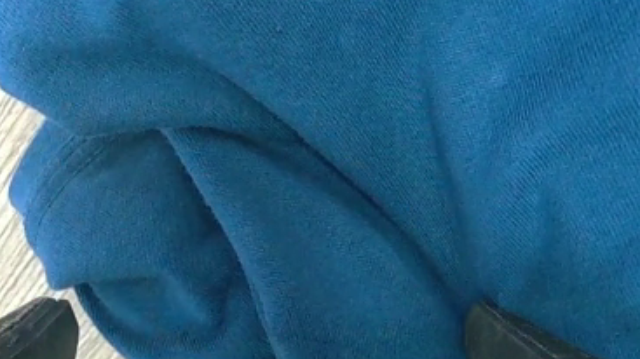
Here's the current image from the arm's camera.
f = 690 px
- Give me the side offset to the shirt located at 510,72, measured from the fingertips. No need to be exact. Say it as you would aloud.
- right by four centimetres
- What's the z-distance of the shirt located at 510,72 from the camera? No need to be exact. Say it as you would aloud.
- twelve centimetres
